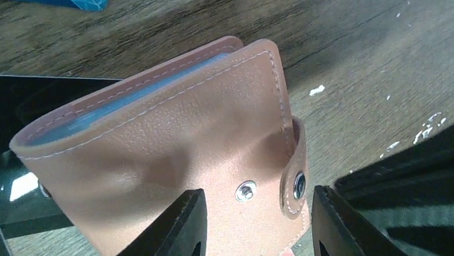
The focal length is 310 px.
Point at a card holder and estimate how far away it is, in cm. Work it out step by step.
Location: (204, 121)
Opposite edges: (77, 227), (304, 131)
Apparent size = √((304 − 77)² + (227 − 131)²) = 246 px
Physical size ≈ 7.9 cm
Distance = focal length × physical size / apparent size = 310 × 7.9 / 246 = 10.0 cm
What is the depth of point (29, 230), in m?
0.100
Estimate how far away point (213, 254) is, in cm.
11.7
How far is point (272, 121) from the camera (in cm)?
11.0
